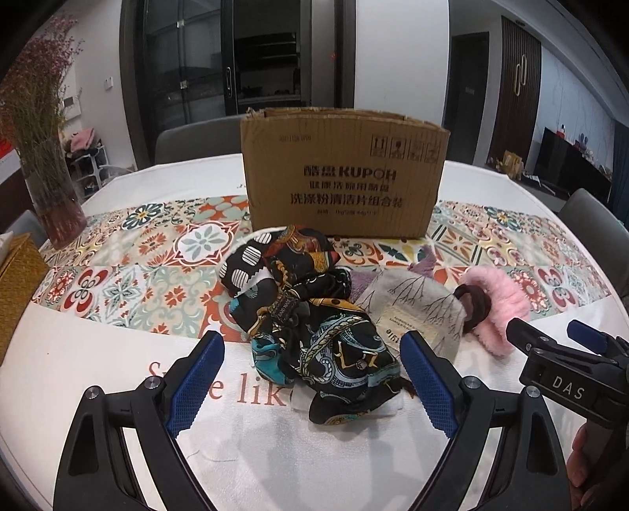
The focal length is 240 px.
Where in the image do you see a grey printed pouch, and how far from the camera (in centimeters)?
[413, 311], 17.3 centimeters

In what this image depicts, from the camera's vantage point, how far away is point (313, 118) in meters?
0.21

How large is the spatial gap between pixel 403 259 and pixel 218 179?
0.42 metres

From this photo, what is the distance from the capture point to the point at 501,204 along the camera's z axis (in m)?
0.43

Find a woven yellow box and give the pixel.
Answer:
(16, 283)

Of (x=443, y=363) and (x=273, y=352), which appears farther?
(x=273, y=352)

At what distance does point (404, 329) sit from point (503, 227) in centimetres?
36.6

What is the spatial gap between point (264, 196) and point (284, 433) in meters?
0.24

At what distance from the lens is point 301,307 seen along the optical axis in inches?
6.83

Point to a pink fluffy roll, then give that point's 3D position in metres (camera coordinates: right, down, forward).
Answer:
(499,299), at (0.174, 0.029, 0.173)

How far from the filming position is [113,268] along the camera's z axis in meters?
0.27

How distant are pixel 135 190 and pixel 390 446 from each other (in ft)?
2.34

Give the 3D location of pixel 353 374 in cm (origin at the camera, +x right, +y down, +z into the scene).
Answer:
(2.4, 6.1, 12.7)

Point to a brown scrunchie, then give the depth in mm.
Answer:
[474,307], 176 mm

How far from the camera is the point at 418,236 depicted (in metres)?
0.30

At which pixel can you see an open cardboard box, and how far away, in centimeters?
(342, 177), 25.0 centimeters

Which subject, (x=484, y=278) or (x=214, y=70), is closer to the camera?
(x=484, y=278)

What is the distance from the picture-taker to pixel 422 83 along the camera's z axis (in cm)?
102.8

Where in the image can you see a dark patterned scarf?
(315, 322)

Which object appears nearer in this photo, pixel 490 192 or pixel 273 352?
pixel 273 352

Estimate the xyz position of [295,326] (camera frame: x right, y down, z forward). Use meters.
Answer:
(-0.011, 0.040, 0.160)

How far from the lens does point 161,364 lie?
176 mm

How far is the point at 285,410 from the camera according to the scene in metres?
0.16
